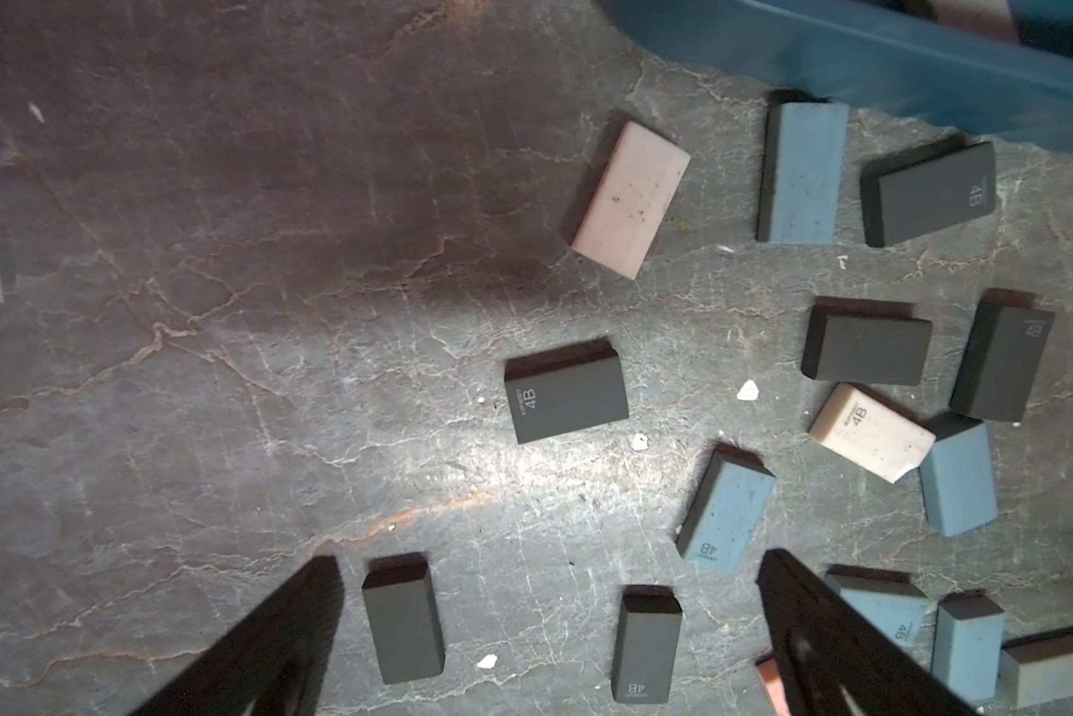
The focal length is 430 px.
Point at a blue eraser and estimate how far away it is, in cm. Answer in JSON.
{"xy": [955, 470], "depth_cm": 18.0}
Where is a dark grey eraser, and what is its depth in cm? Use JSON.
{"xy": [399, 595], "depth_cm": 17.1}
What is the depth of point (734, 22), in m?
0.096
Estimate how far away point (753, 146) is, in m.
0.157
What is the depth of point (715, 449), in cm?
18.0
